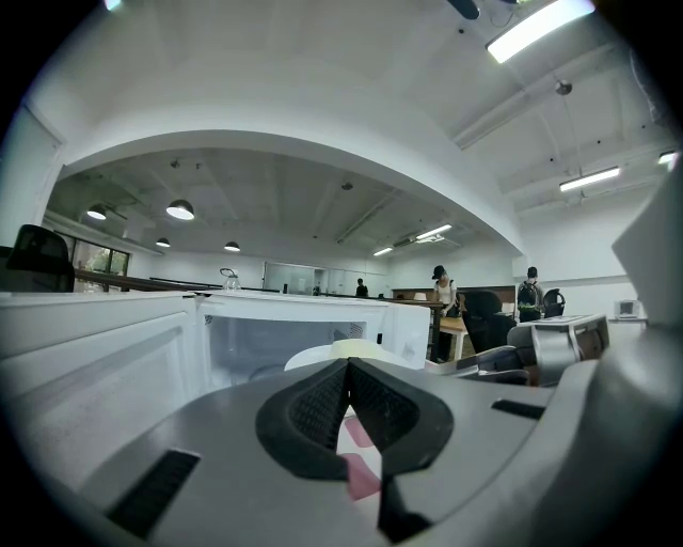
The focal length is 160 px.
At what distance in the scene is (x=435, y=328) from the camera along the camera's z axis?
4.532ft

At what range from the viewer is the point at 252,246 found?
15.205 ft

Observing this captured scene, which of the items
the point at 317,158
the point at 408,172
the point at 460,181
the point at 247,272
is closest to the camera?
the point at 317,158

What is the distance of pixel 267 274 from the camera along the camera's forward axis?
4.821 m

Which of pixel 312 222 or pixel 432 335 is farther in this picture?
pixel 312 222

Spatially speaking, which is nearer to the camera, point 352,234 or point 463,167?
point 463,167

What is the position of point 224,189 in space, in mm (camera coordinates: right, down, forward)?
(-2677, -1941, 2906)

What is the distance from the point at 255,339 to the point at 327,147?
1.391 metres

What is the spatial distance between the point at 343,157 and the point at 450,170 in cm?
153.6

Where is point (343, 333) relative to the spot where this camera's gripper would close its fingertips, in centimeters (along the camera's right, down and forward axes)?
(-0.8, 9.8, 29.2)

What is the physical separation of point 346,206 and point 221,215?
11.705ft

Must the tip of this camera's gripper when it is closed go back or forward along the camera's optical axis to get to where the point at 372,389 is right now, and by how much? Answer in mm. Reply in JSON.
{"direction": "back", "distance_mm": 32}

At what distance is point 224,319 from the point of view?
0.349 metres

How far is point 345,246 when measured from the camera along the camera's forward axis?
17.922 feet

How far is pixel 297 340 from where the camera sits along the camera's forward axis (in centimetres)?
48.9

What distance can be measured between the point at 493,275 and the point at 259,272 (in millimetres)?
6695

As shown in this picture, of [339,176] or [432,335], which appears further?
[339,176]

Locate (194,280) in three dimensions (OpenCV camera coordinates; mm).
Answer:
(-4659, 159, 4008)

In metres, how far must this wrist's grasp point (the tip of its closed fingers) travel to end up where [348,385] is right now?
0.025

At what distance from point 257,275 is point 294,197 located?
274.2cm

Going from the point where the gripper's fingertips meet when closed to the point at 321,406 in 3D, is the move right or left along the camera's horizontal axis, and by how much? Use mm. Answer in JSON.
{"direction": "left", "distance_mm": 19}

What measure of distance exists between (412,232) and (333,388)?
195.15 inches

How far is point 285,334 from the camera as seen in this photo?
0.478 m

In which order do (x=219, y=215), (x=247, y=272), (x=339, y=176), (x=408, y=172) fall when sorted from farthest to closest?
(x=247, y=272) > (x=219, y=215) > (x=339, y=176) > (x=408, y=172)

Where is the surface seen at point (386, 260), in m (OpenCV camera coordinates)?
(1.499, -0.523, 5.400)

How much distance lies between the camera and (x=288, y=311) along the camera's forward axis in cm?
24.2

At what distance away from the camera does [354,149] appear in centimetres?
116.7
